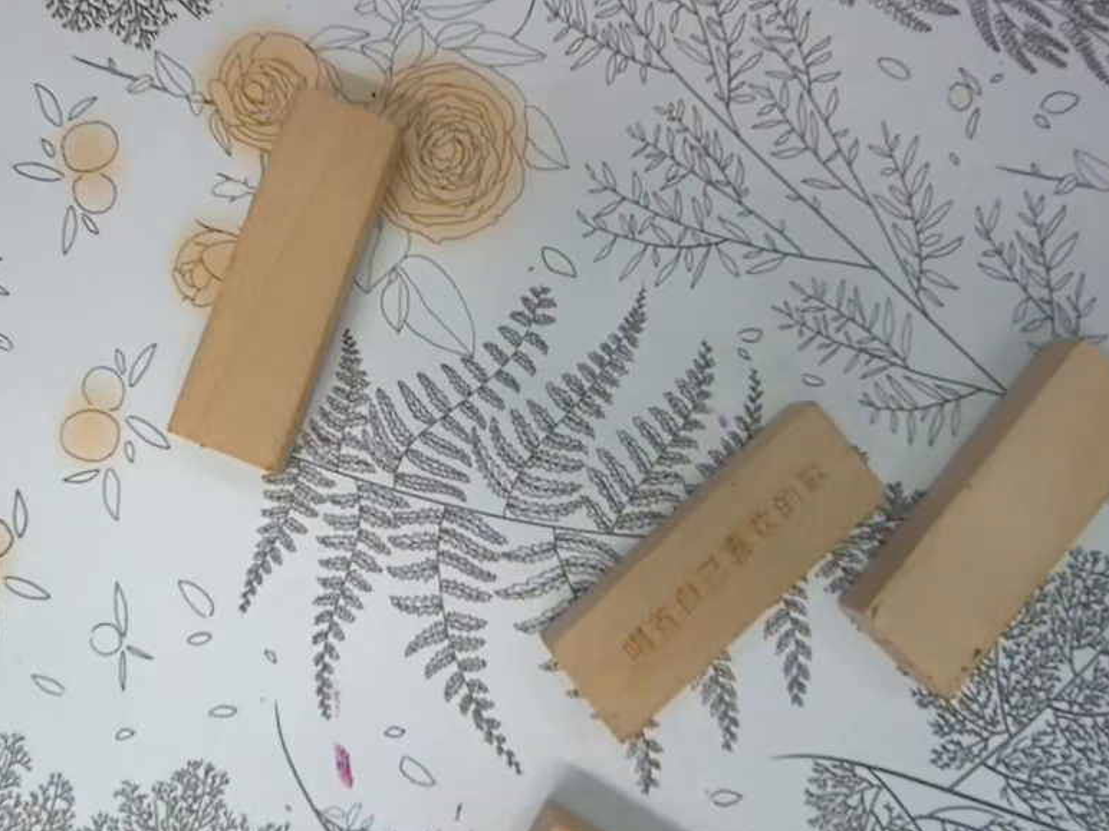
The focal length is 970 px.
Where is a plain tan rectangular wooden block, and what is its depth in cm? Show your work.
Location: (332, 165)
Endpoints: (223, 452), (355, 105)
Apparent span = sqrt((355 - 223)^2 + (452 - 105)^2) = 371 px
Real span: about 7.5 cm
Distance from the camera = focal length * real span / apparent span = 970 * 7.5 / 371 = 19.6 cm
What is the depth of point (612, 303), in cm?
22.1
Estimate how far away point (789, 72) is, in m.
0.227
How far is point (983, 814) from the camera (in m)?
0.213
